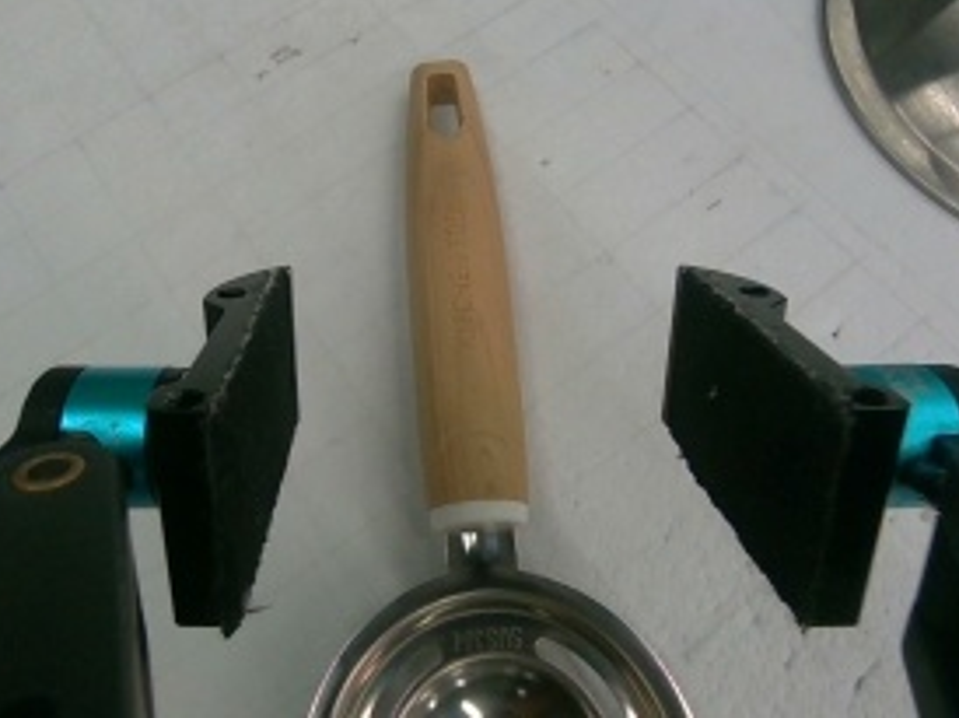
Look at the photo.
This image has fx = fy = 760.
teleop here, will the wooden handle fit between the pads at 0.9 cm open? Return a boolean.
False
